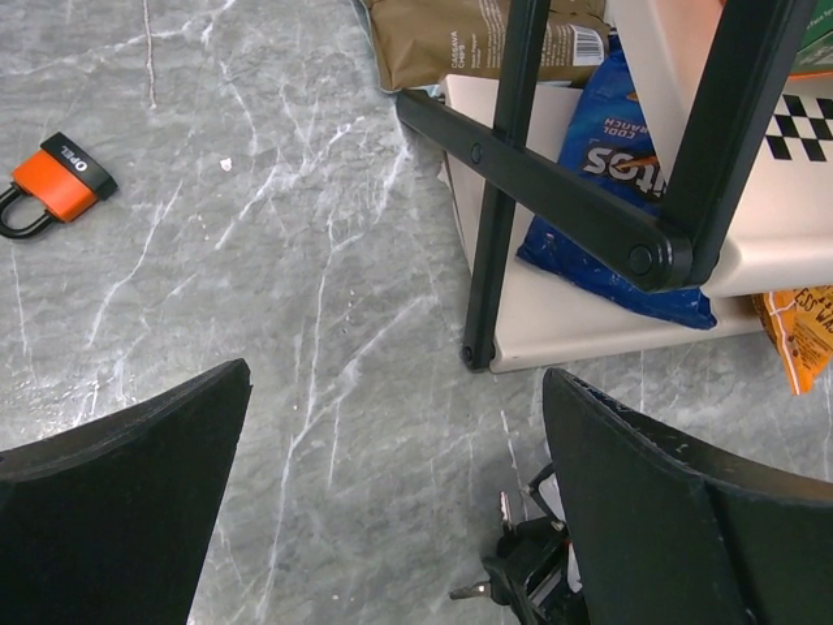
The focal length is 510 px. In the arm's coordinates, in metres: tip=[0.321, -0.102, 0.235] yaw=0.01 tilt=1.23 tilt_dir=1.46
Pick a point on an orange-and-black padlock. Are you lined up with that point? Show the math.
Orange-and-black padlock: pixel (61, 175)
Going straight down, the gripper lands at: (305, 439)
Offset right in the picture ≈ -0.171 m
Offset up in the picture ≈ 0.156 m
Picture right, in the arm's axes = (cos(yaw), sin(yaw)) = (cos(0.01), sin(0.01)) = (1.000, 0.010)
Picture up, in the arm's axes = (-sin(yaw), cos(yaw)) = (-0.010, 1.000)
Move = offset right · picture right + offset up · picture up = -0.171 · (1.000, 0.010) + 0.156 · (-0.010, 1.000) = (-0.173, 0.154) m
Target = tip + move = (0.321, -0.102) + (-0.173, 0.154) = (0.148, 0.052) m
Length of the move = √((-0.173)² + 0.154²) = 0.232 m
Lined up (within 0.02 m)? 0.232 ≥ 0.02, so no
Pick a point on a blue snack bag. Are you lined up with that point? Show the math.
Blue snack bag: pixel (608, 149)
Going straight down, the gripper lands at: (305, 439)
Offset right in the picture ≈ 0.219 m
Offset up in the picture ≈ 0.238 m
Picture right, in the arm's axes = (cos(yaw), sin(yaw)) = (cos(0.01), sin(0.01)) = (1.000, 0.010)
Picture up, in the arm's axes = (-sin(yaw), cos(yaw)) = (-0.010, 1.000)
Move = offset right · picture right + offset up · picture up = 0.219 · (1.000, 0.010) + 0.238 · (-0.010, 1.000) = (0.217, 0.240) m
Target = tip + move = (0.321, -0.102) + (0.217, 0.240) = (0.538, 0.138) m
Length of the move = √(0.217² + 0.240²) = 0.324 m
Lined up (within 0.02 m)? 0.324 ≥ 0.02, so no
